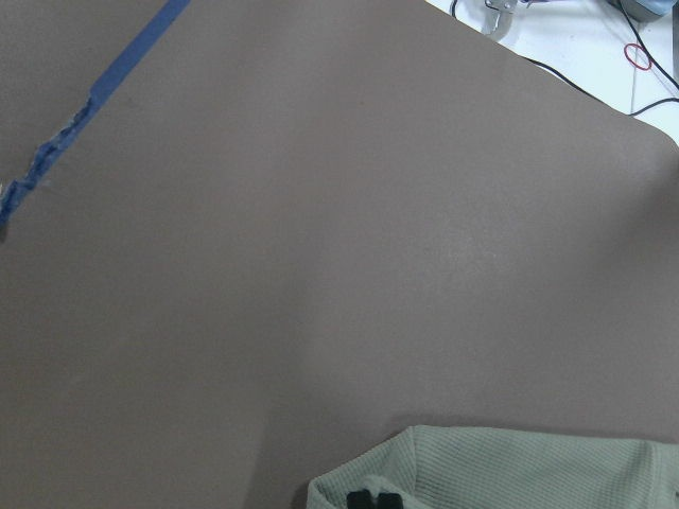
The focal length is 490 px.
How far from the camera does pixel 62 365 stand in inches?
7.77

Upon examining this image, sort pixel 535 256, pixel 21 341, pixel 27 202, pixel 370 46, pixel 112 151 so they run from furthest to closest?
pixel 370 46
pixel 535 256
pixel 112 151
pixel 27 202
pixel 21 341

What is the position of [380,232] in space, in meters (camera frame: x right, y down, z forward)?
(0.022, -0.013, 0.269)

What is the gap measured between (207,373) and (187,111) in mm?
137

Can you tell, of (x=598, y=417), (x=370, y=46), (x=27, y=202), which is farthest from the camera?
(x=370, y=46)

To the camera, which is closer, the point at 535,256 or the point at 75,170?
the point at 75,170

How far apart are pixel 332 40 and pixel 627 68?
46.1 centimetres

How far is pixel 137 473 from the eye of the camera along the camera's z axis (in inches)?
7.54

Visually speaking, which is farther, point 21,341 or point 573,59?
point 573,59

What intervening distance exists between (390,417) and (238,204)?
128 mm

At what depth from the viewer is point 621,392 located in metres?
0.279

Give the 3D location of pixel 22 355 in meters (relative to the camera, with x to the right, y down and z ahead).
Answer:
(-0.125, 0.039, 0.194)

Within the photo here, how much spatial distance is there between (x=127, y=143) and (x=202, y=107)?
44 millimetres

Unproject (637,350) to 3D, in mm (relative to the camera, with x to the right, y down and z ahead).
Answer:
(178, 56, 294)

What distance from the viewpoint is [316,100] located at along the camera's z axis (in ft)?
0.949

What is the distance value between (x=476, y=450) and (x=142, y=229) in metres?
0.189

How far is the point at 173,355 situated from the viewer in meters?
0.212

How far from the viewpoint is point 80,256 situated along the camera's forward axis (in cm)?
21.5

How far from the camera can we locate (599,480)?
0.252 metres

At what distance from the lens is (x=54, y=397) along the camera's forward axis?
19.2 cm

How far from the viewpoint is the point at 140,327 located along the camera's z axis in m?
0.212

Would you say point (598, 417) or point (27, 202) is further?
point (598, 417)

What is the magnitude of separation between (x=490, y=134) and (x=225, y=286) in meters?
0.203
